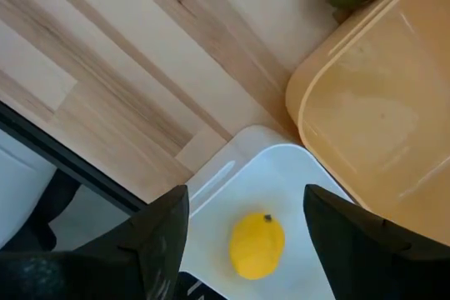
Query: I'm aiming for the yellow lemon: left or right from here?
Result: Right
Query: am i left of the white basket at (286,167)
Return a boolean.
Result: True
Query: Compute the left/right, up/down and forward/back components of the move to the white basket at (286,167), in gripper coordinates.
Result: Right 0.049 m, then down 0.048 m, then forward 0.139 m
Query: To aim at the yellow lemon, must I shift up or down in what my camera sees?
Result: Down
